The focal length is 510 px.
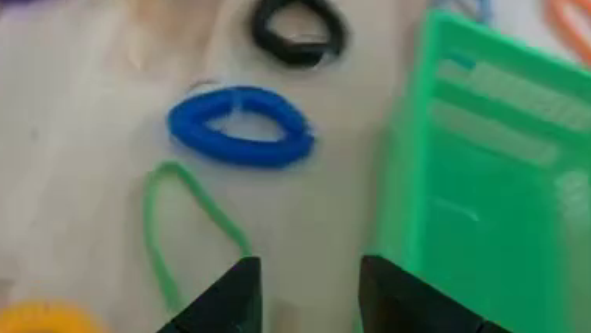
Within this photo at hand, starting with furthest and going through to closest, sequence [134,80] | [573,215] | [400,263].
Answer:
[573,215] → [134,80] → [400,263]

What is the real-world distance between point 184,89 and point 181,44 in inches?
0.99

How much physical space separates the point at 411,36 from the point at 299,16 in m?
0.07

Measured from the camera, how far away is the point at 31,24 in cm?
21.2

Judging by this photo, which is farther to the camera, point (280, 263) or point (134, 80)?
point (134, 80)

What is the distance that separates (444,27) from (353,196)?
0.08 metres

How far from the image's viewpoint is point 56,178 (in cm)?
18.2

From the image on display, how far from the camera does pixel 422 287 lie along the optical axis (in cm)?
8.9

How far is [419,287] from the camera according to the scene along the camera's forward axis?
8.9 cm

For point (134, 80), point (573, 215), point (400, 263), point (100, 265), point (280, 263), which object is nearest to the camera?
point (400, 263)

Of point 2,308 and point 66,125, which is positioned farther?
point 66,125

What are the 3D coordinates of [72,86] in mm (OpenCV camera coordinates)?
(-90, -32, 203)

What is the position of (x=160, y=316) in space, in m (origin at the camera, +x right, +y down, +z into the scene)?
(-0.046, 0.051, 0.170)

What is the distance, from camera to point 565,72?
0.708 ft

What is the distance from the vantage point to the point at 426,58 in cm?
19.6

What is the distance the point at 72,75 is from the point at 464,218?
0.18m

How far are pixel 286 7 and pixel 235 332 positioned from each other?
0.717ft

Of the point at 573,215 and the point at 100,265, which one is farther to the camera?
the point at 573,215

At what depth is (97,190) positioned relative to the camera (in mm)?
185

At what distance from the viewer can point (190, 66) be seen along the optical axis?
0.744 ft

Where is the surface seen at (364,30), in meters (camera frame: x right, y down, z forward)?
(0.036, -0.071, 0.275)

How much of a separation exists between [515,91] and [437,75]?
35 mm

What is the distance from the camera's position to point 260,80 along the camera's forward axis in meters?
0.23
